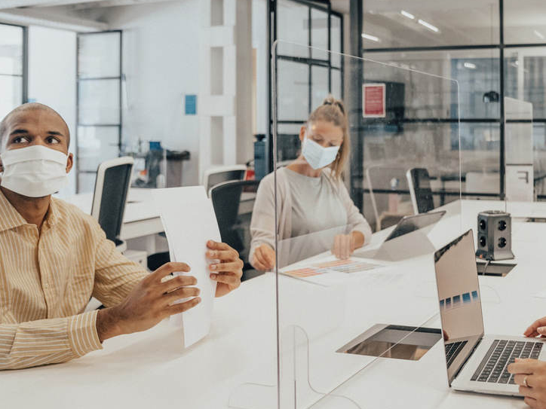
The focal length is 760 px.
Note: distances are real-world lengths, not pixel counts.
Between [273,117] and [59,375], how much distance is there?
0.67 metres

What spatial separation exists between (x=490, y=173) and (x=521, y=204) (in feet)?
7.91

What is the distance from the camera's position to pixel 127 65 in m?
10.2

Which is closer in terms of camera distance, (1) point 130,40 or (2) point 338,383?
(2) point 338,383

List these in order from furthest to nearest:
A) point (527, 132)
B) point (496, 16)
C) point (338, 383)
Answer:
1. point (496, 16)
2. point (527, 132)
3. point (338, 383)

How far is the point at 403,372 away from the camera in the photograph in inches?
57.2

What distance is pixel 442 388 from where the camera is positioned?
1348 mm

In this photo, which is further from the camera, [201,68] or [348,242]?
[201,68]

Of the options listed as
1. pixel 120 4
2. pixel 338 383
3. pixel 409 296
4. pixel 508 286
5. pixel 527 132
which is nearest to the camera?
pixel 338 383

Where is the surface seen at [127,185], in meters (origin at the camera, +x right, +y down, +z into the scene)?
(-0.69, -0.09, 3.68)

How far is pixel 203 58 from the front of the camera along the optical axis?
784 centimetres

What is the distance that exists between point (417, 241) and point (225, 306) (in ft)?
1.83

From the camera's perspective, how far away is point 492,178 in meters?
6.63

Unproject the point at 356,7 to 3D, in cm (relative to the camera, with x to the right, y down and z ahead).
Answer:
(79, -186, 715)

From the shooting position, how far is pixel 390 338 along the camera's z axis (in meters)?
1.59

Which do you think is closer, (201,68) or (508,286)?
(508,286)

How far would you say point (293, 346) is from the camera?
1216 millimetres

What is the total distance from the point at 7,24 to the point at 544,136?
704cm

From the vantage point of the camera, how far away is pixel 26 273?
5.38ft

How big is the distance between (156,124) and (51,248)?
8348mm

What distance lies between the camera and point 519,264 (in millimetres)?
2605

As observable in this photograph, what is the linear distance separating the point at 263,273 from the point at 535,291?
934 millimetres

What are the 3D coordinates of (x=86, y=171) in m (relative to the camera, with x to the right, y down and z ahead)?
(-2.57, -0.45, 10.66)
